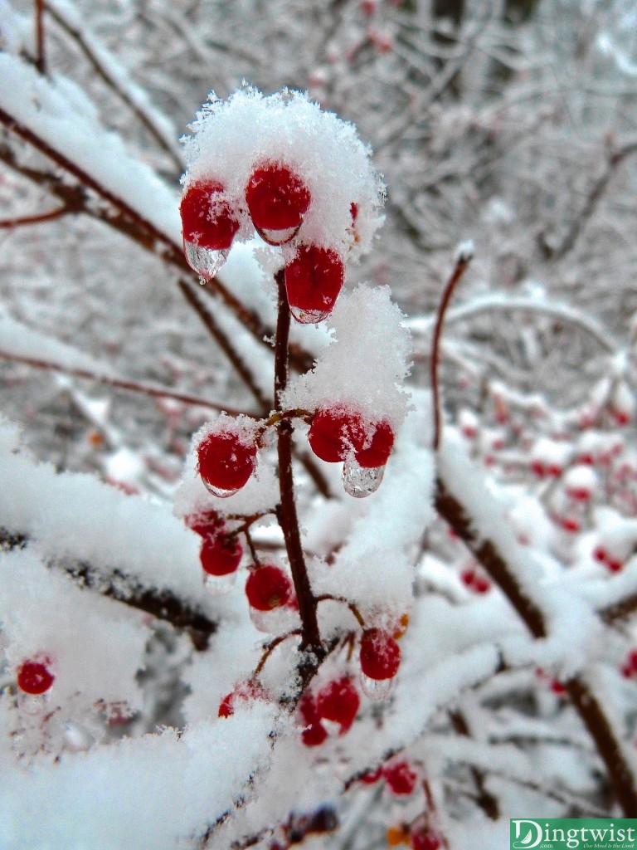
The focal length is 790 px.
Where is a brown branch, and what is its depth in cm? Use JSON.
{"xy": [288, 492], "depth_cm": 10.5}
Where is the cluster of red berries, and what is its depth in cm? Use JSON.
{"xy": [323, 438], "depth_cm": 9.9}
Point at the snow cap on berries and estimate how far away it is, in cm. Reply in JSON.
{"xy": [294, 151], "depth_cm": 9.6}
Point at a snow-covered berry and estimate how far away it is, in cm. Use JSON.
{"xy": [276, 201], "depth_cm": 9.3}
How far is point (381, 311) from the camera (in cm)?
10.6
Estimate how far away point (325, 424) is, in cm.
9.9
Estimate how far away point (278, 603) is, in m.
0.12
